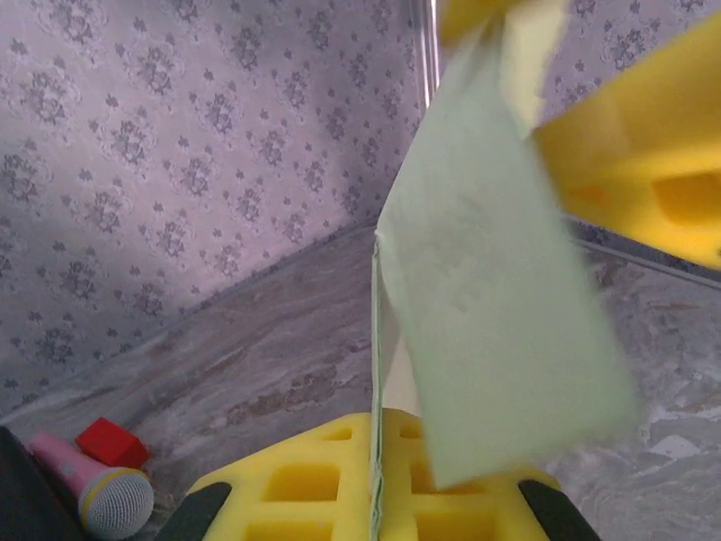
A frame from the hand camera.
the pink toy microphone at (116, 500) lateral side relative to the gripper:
Left.
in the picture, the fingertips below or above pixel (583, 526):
Above.
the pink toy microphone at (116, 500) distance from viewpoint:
33.5 cm.
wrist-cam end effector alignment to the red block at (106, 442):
24.2 cm to the left, 24.3 cm down.
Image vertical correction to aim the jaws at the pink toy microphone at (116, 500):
Down.
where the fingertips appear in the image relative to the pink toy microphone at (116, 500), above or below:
Above.
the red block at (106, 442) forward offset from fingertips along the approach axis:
22.3 cm.
